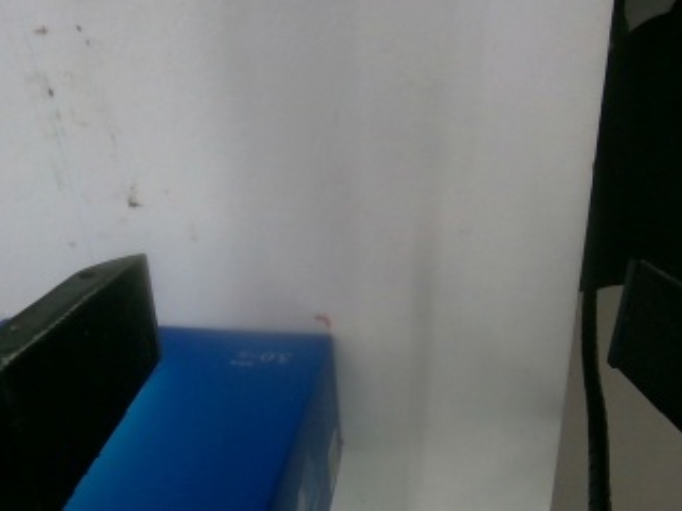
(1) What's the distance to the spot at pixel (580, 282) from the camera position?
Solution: 25.5 cm.
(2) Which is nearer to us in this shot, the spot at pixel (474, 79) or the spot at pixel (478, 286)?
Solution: The spot at pixel (474, 79).
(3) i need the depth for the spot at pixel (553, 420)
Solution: 28.5 cm.
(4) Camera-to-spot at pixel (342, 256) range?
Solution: 26.8 cm.
